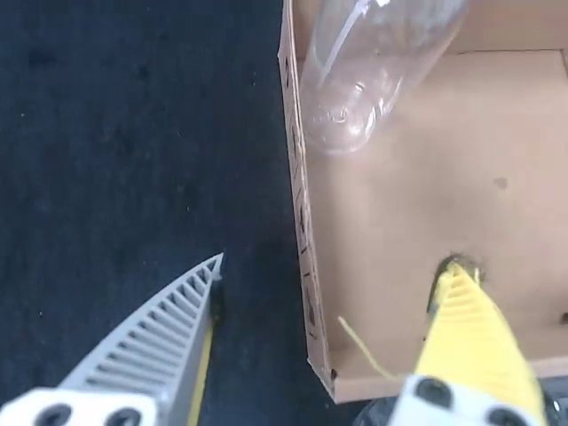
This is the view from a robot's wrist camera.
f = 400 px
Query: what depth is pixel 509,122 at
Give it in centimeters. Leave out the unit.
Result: 20.5
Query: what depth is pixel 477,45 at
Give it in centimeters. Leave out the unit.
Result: 20.8
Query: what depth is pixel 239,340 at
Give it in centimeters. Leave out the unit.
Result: 17.6
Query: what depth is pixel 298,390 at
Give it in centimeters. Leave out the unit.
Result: 17.2
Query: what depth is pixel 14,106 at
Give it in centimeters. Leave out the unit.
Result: 20.2
